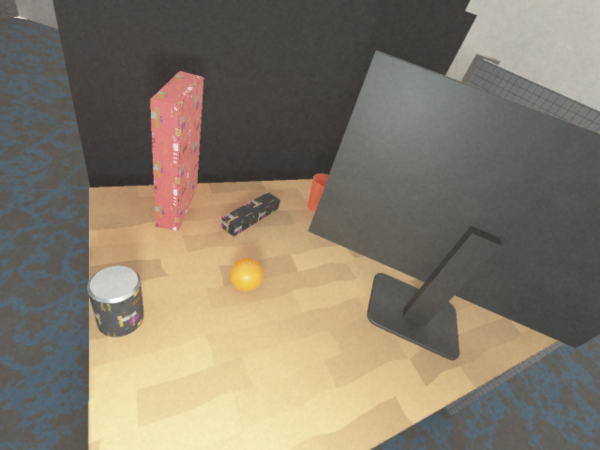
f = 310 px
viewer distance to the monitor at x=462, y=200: 56 centimetres
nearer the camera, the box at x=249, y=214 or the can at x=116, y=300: the can
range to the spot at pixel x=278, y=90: 97 centimetres
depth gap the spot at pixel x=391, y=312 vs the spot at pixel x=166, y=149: 11 centimetres
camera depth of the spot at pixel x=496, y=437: 132 centimetres
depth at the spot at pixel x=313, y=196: 93 centimetres
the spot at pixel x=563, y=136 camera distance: 46 centimetres
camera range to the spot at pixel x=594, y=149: 46 centimetres
